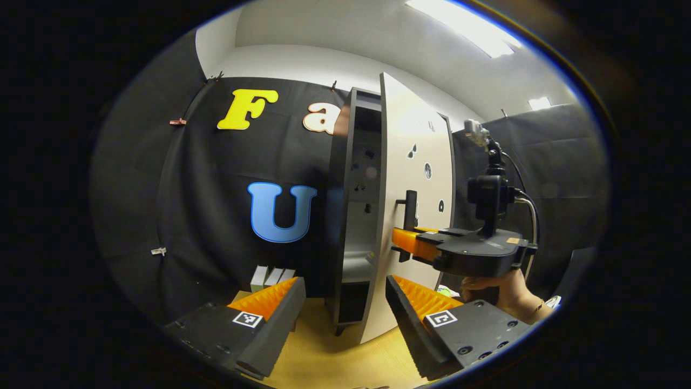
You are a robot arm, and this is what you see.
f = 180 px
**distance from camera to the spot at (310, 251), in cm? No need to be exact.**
Looks like 83 cm.

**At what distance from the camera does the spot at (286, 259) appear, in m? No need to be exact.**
Estimated at 0.78 m.

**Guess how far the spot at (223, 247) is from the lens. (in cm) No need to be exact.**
67 cm.

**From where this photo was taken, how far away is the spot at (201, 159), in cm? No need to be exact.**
Roughly 63 cm from the viewpoint.

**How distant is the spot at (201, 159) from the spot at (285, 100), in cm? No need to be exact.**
It comes to 59 cm.

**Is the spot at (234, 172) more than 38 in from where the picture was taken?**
No.

